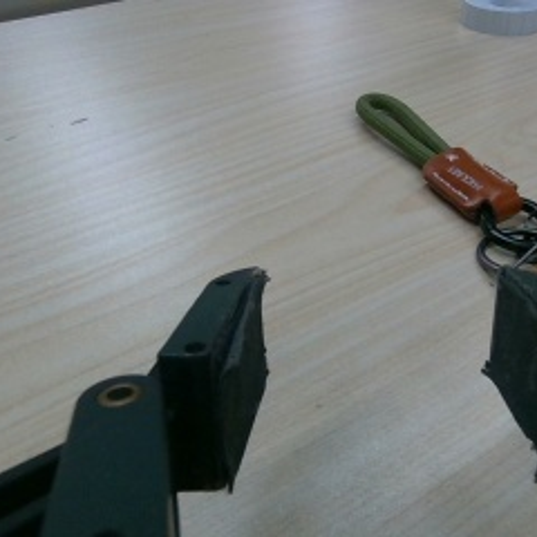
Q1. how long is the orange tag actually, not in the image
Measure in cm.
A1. 4.1 centimeters.

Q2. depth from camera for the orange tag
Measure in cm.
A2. 18.7 centimeters.

